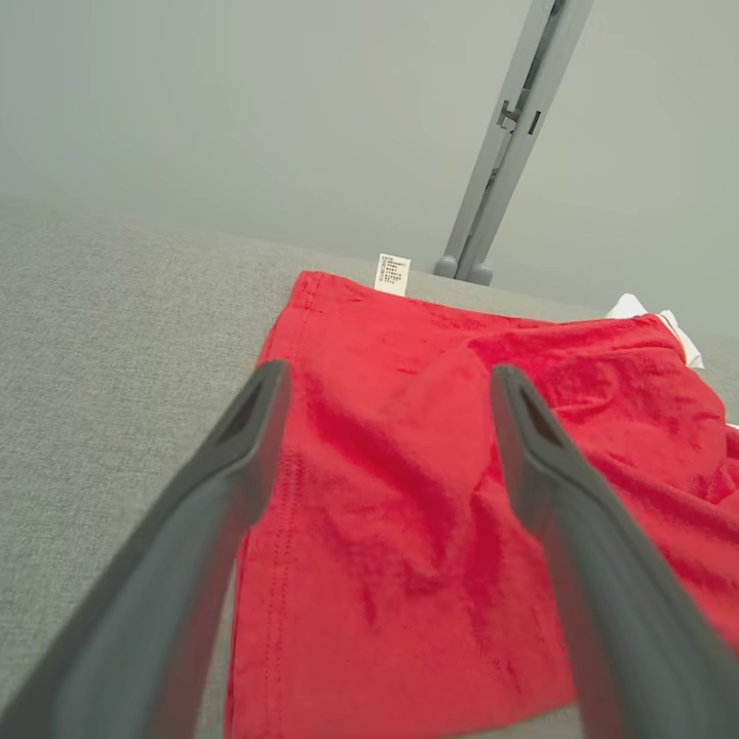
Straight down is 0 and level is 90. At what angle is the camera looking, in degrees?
50
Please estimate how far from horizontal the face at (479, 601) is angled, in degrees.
32
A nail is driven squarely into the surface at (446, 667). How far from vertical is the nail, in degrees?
7
